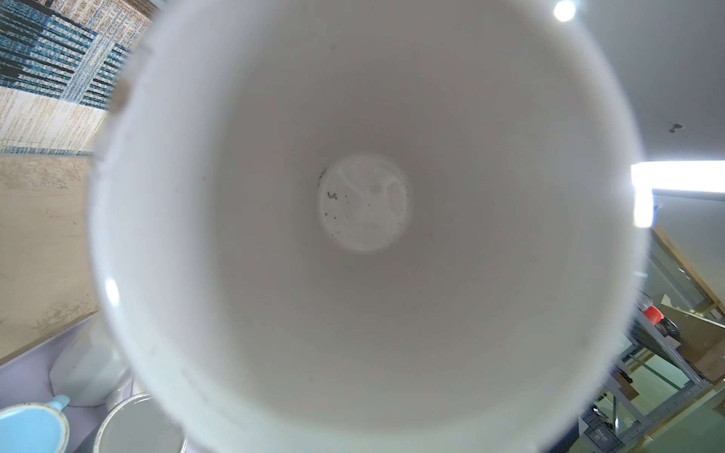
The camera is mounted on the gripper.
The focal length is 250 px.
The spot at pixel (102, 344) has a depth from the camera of 28.1 centimeters.
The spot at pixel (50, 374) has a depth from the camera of 29.7 centimeters.
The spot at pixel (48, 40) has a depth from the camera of 41.9 centimeters.
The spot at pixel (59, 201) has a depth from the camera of 46.4 centimeters.
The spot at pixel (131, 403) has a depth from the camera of 24.1 centimeters.
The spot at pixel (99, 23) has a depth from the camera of 45.7 centimeters.
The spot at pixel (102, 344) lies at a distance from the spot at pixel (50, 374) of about 8.8 centimeters.
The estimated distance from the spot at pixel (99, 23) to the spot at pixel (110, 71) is 10.0 centimeters.
